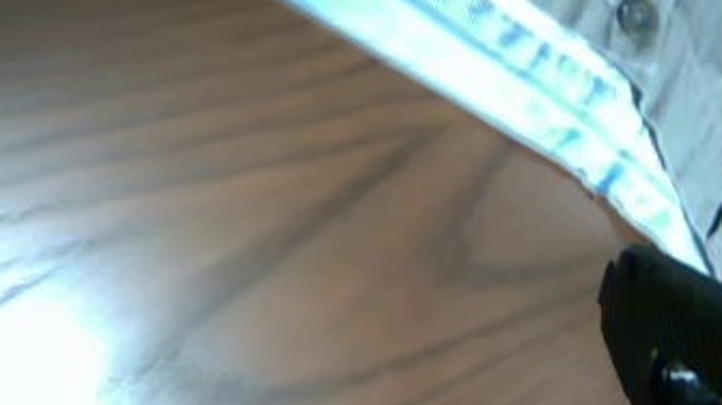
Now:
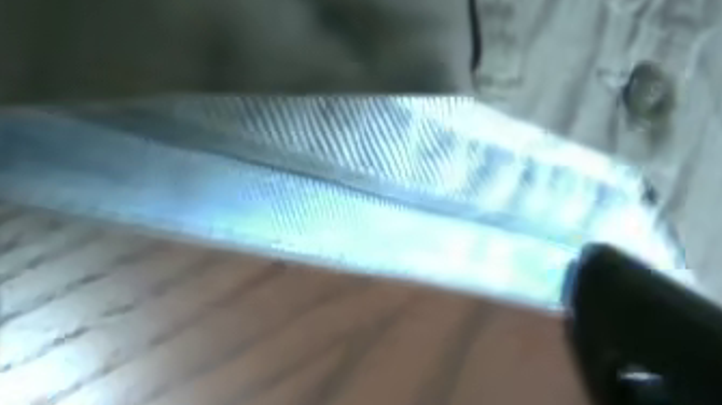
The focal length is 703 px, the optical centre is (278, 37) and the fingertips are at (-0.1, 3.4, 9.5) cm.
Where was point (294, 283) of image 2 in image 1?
[373, 81]
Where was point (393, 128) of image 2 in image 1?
out of view
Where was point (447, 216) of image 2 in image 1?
[485, 55]
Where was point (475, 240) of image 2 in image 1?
[502, 84]
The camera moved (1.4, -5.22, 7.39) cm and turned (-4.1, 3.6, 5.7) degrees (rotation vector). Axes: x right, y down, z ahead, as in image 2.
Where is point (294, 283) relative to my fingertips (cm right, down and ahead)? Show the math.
Match in image 1: (373, 81)
Lens distortion: small
With the camera's turn undone = (373, 81) rotated by (4.1, -3.6, -5.7) degrees = (330, 23)
Disparity in y = 23 − 283 = -260 px
Pixels from centre = 23 − 37 = -14 px
Depth = (focal length × move down − pixels from centre × move ahead) ÷ disparity = (703 × (-5.22) − (-14) × 7.39) ÷ (-260) = (-3669.66 − (-103.46)) ÷ (-260) = -3566.2 ÷ (-260) = 13.7 cm
Right of the camera = (x − centre x) × depth ÷ focal length = (294 − 278) × 13.7 ÷ 703 = 0.3 cm
Down from the camera = (y − centre y) × depth ÷ focal length = (283 − 37) × 13.7 ÷ 703 = 4.8 cm
Offset = (right, down, depth) − fingertips = (0.3, 4.8, 13.7) − (-0.1, 3.4, 9.5) = (0.4, 1.4, 4.2) cm
Would closing now pinch that exact spot? no
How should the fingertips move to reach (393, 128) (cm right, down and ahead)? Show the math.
Match in image 1: out of view, so can't triangulate
Depth by eye ≈ 13.2 cm
Right of the camera = (x − centre x) × depth ÷ focal length = (393 − 278) × 13.2 ÷ 703 = 2.2 cm
Down from the camera = (y − centre y) × depth ÷ focal length = (128 − 37) × 13.2 ÷ 703 = 1.7 cm
Offset = (right, down, depth) − fingertips = (2.2, 1.7, 13.2) − (-0.1, 3.4, 9.5) = (2.3, -1.7, 3.7) cm
Would closing now pinch that exact spot? no
